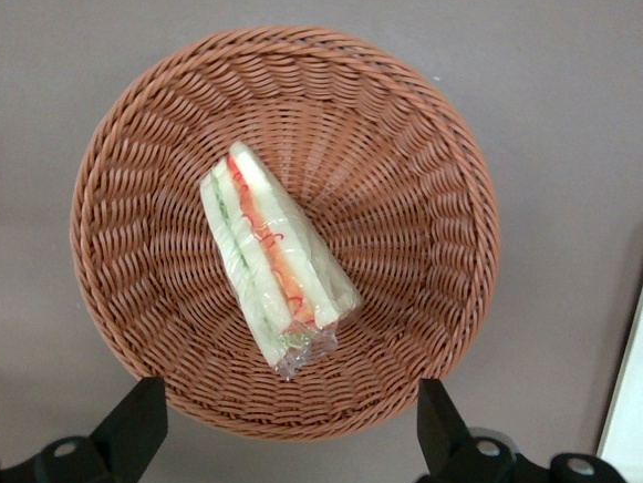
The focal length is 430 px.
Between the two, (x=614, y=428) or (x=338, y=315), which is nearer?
(x=338, y=315)

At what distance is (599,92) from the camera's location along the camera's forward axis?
314 mm

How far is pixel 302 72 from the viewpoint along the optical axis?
0.919ft

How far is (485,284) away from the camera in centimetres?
28.9

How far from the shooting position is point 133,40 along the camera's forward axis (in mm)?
314

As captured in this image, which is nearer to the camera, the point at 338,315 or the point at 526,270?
the point at 338,315

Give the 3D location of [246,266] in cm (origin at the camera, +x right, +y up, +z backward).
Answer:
(-4.4, -1.5, -25.1)

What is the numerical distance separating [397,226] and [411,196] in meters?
0.024

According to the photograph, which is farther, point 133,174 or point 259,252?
point 133,174

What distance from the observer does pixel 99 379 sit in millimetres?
381

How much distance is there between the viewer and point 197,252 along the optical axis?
1.098ft

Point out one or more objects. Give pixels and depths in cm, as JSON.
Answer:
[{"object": "basket", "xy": [413, 196], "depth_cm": 32.0}]

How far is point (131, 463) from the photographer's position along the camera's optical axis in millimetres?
121

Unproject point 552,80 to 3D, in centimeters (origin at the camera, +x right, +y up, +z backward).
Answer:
(17.0, 11.8, -31.3)

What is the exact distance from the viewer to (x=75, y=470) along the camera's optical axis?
0.315 ft

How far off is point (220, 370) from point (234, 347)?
21 millimetres

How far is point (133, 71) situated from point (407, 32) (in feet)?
0.665

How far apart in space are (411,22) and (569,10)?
0.367ft
